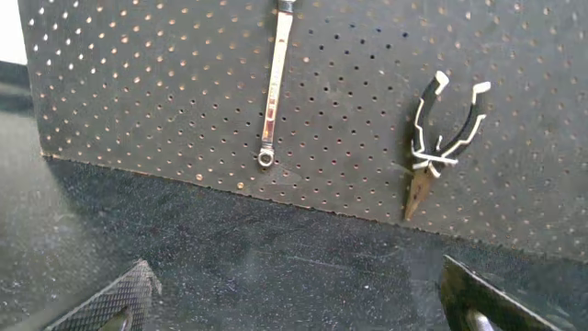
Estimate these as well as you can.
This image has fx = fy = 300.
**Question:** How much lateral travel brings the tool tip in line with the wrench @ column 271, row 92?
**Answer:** The left/right displacement of the wrench @ column 271, row 92 relative to the tool tip is 3 centimeters left.

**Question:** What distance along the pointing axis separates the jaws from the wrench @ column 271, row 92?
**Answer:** The approach depth from the fingertips to the wrench @ column 271, row 92 is about 25 centimeters.

